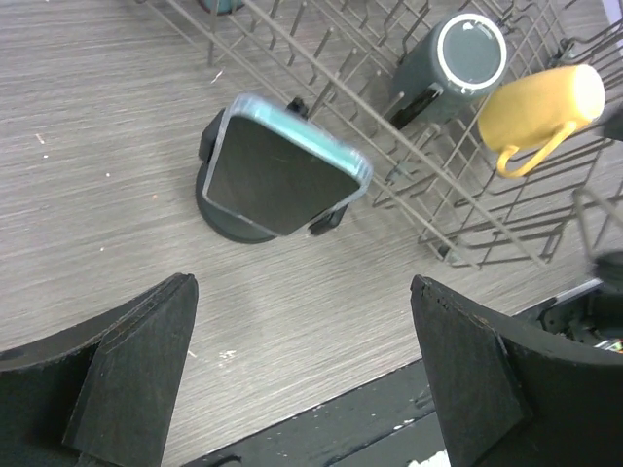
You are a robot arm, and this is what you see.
Quick check: how far is the surface at (74, 161) from the surface at (175, 342)? -> Just about 0.321 m.
How far off is the surface at (379, 28) from the surface at (252, 288)? -> ~0.361 m
how far away is the surface at (175, 342) from the camera in this shot -> Approximately 0.122 m.
Let me know the depth of the surface at (283, 292). -> Roughly 0.407 m from the viewpoint.
Now determine: the surface at (252, 288) or the surface at (379, 28), which is farther from the camera? -> Probably the surface at (379, 28).
Checking: how far is the surface at (74, 161) from my camera right now? -> I'd say 0.363 m.
Let me know the depth of the surface at (243, 45). -> The depth is 0.431 m.
What's the depth to the surface at (417, 110)? -> Somewhere near 0.382 m.
